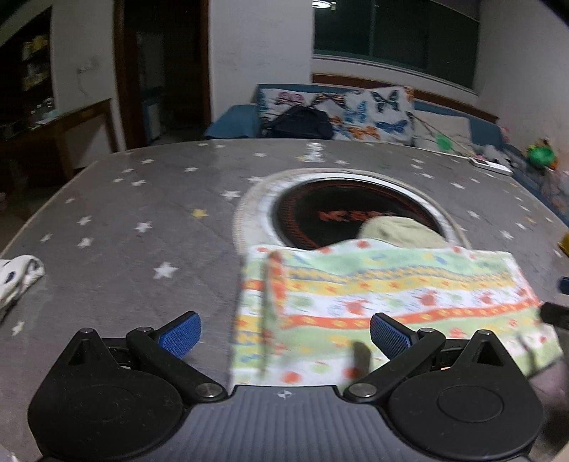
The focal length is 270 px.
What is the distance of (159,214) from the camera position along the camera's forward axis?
327 millimetres

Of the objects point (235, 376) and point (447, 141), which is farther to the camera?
point (447, 141)

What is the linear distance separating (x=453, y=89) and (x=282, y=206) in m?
3.065

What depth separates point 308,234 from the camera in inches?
11.90

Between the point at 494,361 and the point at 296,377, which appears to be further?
the point at 296,377

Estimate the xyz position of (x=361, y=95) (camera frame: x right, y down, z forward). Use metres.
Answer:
(0.535, -1.104, 1.599)

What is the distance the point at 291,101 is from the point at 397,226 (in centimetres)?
167.7

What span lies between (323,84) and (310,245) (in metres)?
2.018

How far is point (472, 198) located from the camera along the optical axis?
40.5cm

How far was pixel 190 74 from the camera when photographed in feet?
9.595

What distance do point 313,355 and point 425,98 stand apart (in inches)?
101.60

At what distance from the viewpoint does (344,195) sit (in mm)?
379

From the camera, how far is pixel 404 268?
22.1cm

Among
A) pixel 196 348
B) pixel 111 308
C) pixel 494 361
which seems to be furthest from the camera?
pixel 111 308

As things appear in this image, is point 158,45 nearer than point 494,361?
No

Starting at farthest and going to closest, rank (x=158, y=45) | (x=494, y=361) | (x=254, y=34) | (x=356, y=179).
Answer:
1. (x=158, y=45)
2. (x=254, y=34)
3. (x=356, y=179)
4. (x=494, y=361)

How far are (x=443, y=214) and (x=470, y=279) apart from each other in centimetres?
16.4

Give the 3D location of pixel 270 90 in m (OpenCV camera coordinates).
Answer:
(-0.112, -1.128, 1.621)

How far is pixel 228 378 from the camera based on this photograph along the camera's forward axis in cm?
16.4

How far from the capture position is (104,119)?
173.5cm

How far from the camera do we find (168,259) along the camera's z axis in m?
0.258

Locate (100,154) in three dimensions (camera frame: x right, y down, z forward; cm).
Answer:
(-176.7, -90.6, 193.9)

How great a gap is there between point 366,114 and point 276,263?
5.977 feet
